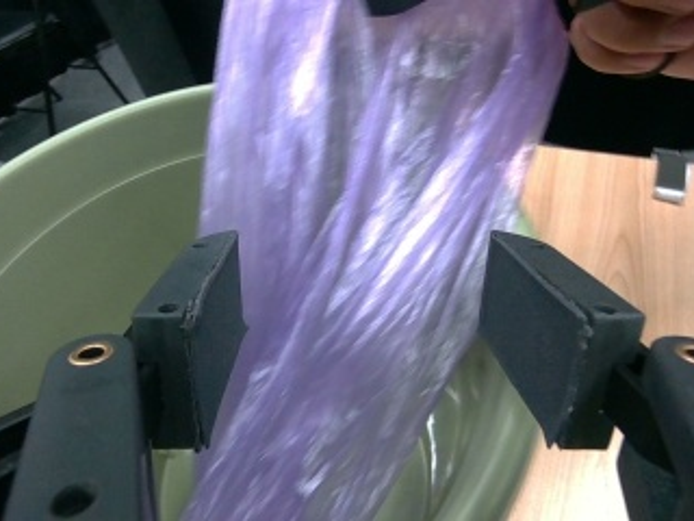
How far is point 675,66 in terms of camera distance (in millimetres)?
197

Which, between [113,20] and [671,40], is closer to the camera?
[671,40]

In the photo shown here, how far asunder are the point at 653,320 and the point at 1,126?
235.6 centimetres

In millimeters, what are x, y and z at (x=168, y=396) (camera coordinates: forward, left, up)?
(74, 29, -22)

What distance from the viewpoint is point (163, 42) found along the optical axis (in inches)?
50.99

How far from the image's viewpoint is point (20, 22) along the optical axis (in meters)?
1.516

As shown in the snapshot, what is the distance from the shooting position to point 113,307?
0.238 meters

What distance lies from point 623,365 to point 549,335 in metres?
0.012

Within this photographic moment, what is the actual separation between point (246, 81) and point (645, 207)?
0.370 meters

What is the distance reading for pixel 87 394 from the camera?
0.196ft

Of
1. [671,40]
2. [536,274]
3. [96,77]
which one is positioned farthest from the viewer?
[96,77]

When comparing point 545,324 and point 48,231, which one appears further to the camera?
point 48,231

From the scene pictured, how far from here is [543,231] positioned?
15.28 inches

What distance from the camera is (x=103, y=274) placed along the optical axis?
0.227 metres

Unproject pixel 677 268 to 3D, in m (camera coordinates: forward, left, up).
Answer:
(0.353, -0.241, -0.006)

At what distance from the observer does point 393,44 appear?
5.84 inches

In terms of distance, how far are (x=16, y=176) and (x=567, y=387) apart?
21.2 cm

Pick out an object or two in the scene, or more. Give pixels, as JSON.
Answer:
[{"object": "purple bag", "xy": [354, 270]}]
